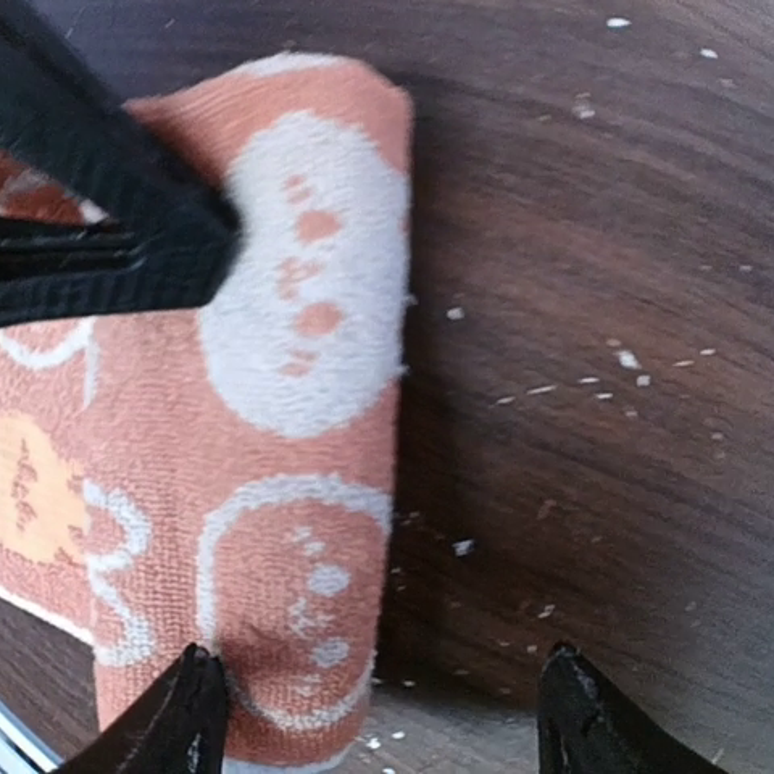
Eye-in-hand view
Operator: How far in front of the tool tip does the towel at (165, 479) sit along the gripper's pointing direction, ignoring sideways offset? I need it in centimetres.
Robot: 1.5 cm from the fingertips.
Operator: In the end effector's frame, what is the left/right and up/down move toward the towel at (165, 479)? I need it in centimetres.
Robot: The gripper should go 3.8 cm left and 3.4 cm up.
